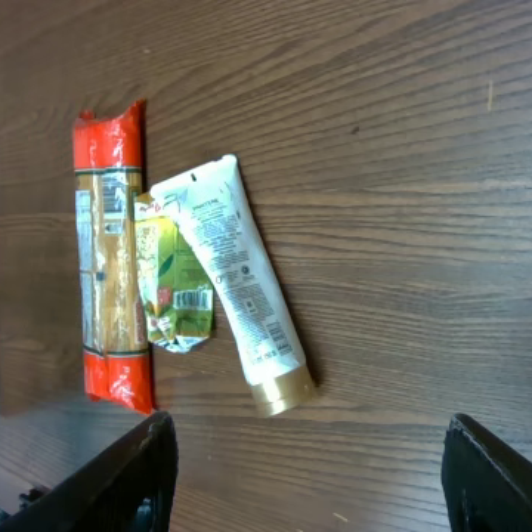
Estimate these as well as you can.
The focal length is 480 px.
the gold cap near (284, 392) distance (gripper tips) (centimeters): 26
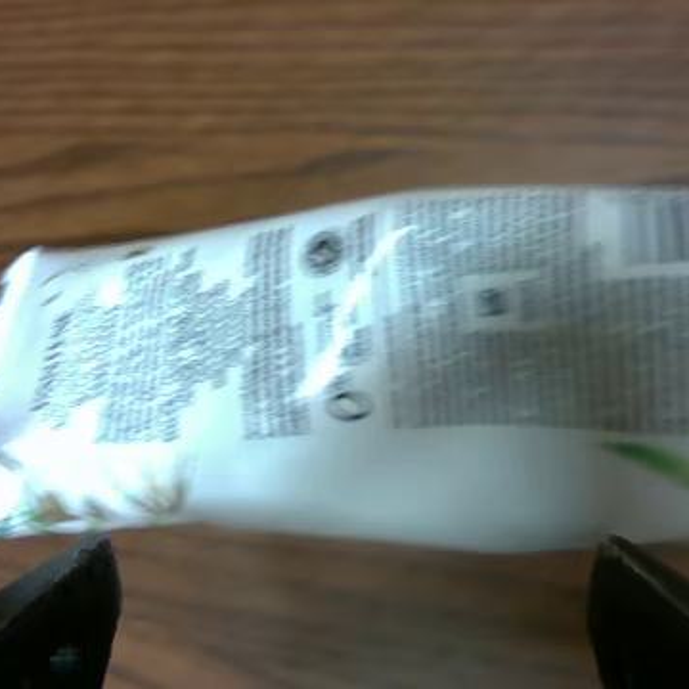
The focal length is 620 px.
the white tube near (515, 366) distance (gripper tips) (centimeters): 5
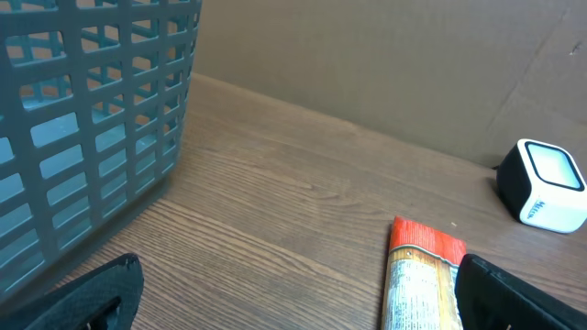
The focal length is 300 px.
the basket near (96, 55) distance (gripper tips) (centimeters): 17
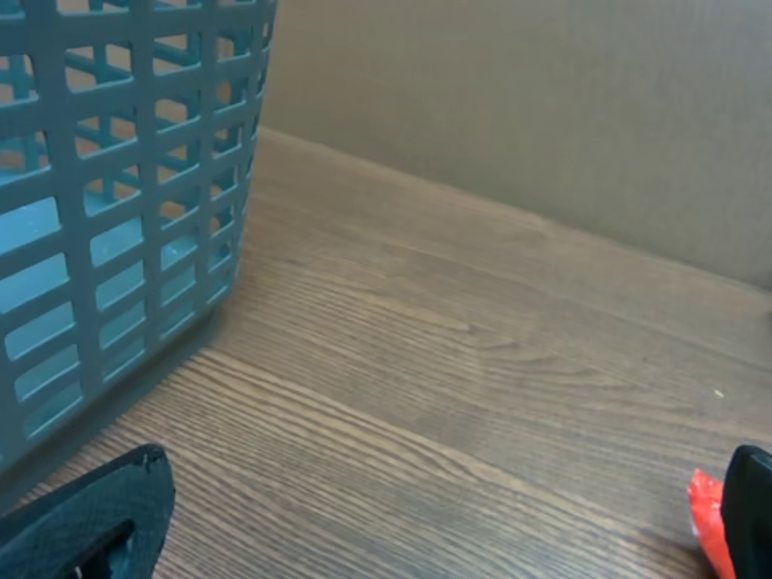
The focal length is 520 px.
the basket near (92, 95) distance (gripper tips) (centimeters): 17
